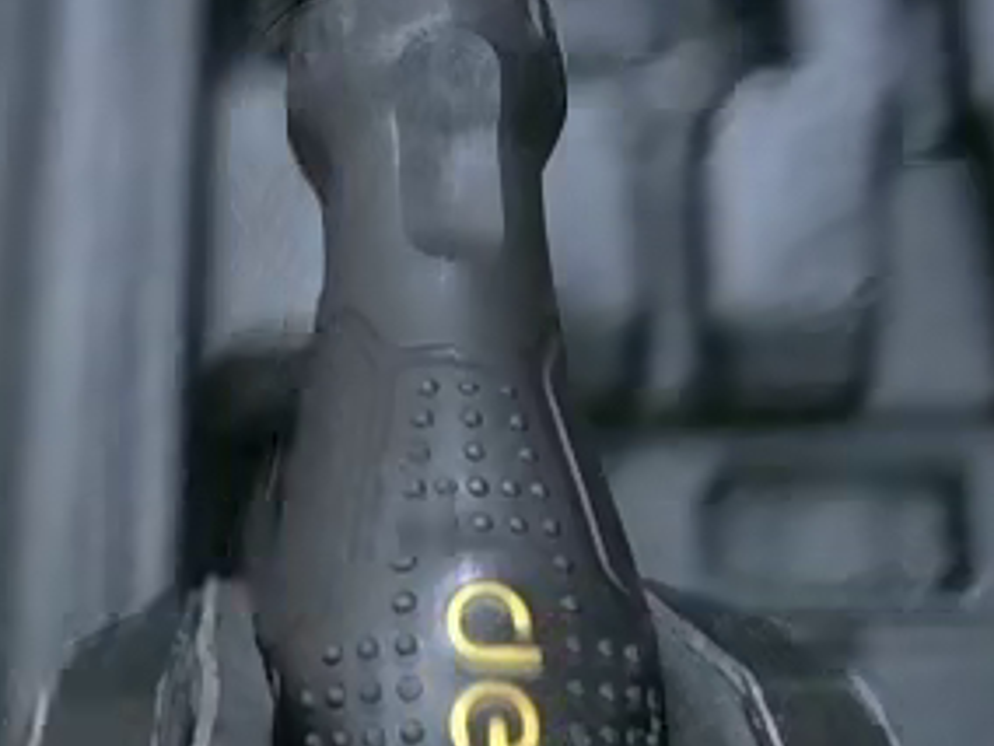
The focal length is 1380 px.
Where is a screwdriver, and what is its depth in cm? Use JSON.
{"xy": [456, 628], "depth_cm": 7.7}
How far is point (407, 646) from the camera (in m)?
0.077
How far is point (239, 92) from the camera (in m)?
0.135
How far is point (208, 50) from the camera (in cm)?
13.6
